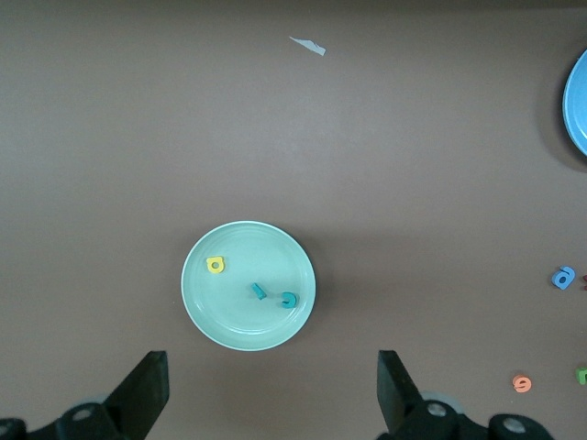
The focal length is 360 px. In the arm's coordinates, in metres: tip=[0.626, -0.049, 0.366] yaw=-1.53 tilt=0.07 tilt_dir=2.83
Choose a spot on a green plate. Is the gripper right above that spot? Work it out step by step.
Green plate: at (238, 321)
Spot straight below the gripper: (295, 226)
Gap right in the picture ≈ -0.091 m
Gap up in the picture ≈ -0.144 m
Picture right, in the arm's axes = (cos(yaw), sin(yaw)) = (cos(-1.53), sin(-1.53)) = (0.041, -0.999)
Picture up, in the arm's axes = (-sin(yaw), cos(yaw)) = (0.999, 0.041)
Move = gap right × picture right + gap up × picture up = -0.091 × (0.041, -0.999) + (-0.144) × (0.999, 0.041) = (-0.148, 0.085) m
Goal = tip + move = (0.626, -0.049) + (-0.148, 0.085) = (0.478, 0.036) m
Length of the move = √((-0.148)² + 0.085²) = 0.171 m
Lined up (within 0.02 m)? 0.171 ≥ 0.02, so no
